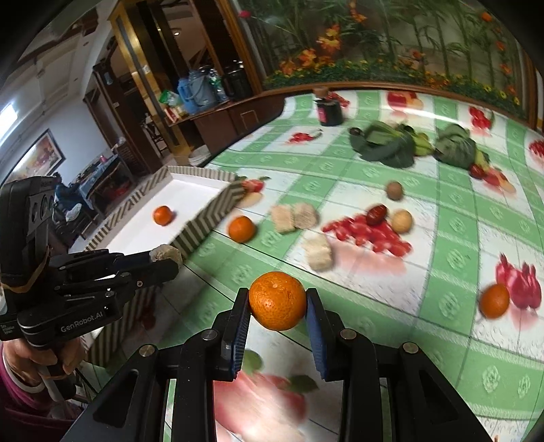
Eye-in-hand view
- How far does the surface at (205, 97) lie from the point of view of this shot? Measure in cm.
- 124.1 centimeters.
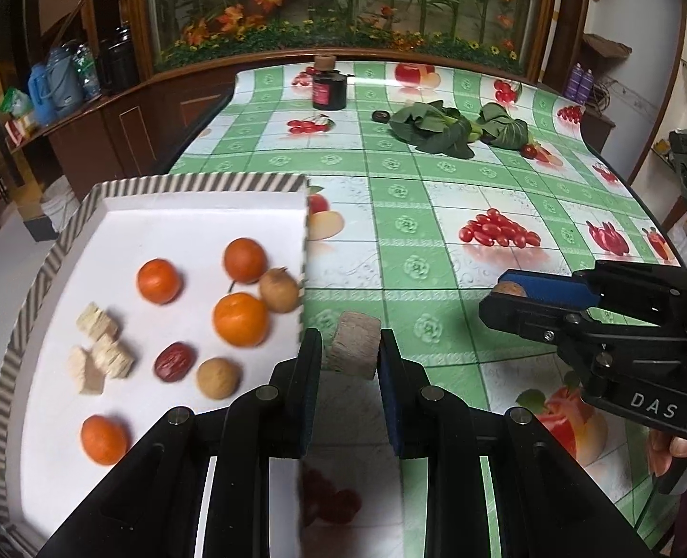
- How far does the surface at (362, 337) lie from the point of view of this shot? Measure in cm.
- 11.0 centimeters.
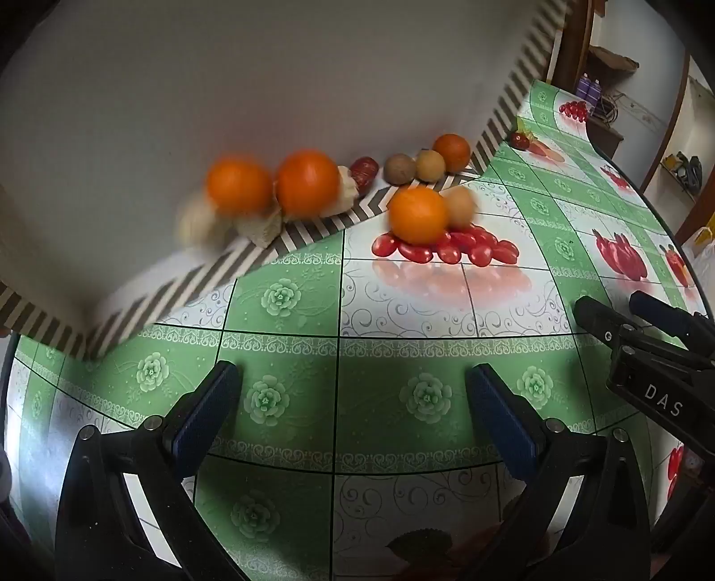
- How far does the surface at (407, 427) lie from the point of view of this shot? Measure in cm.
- 10.0 centimeters.
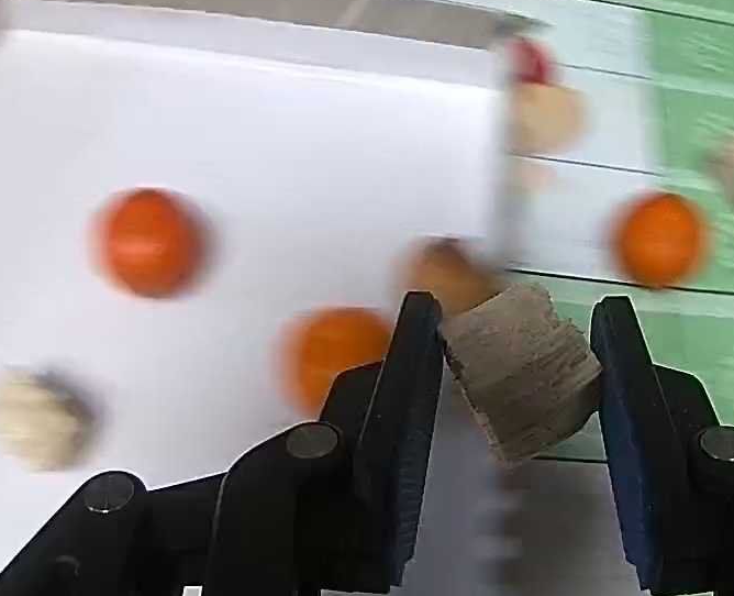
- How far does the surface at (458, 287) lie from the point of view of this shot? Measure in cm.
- 18.1 centimeters.
